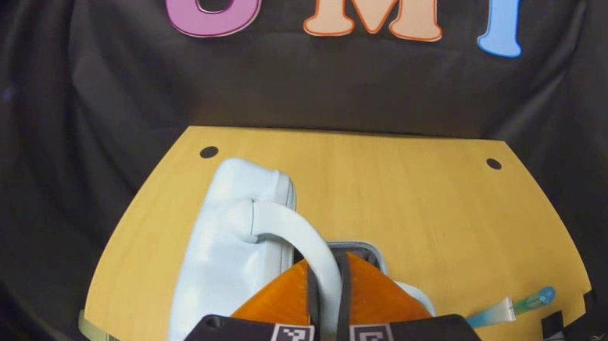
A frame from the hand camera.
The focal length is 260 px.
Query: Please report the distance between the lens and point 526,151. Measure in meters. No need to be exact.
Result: 0.61 m.
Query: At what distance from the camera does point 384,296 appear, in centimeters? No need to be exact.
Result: 10 cm.
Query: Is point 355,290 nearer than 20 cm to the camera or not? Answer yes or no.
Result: Yes.
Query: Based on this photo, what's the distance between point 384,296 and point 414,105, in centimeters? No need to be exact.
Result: 66 cm.
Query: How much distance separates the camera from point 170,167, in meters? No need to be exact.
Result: 0.61 m.
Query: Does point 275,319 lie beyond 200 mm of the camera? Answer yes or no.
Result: No.
